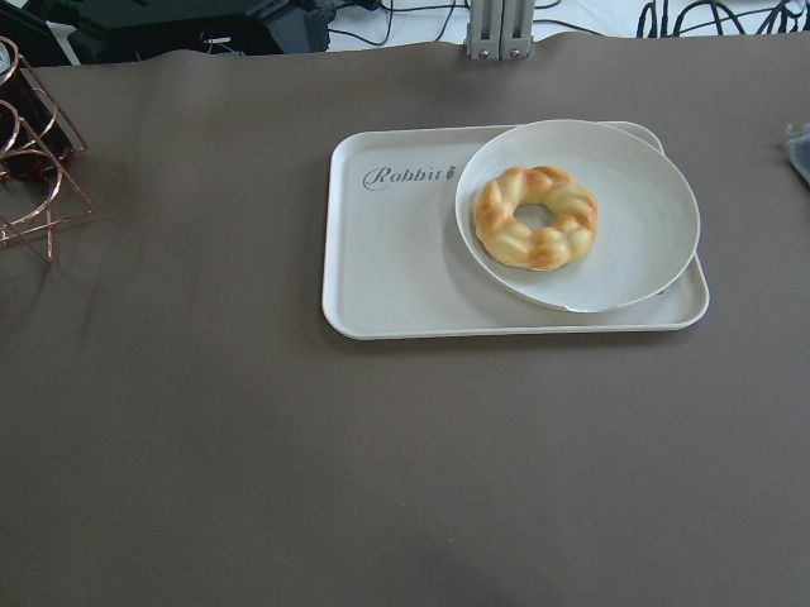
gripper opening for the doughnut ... 0.100 m.
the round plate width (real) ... 0.198 m.
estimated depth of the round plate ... 0.503 m.
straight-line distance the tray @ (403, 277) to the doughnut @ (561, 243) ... 0.132 m.
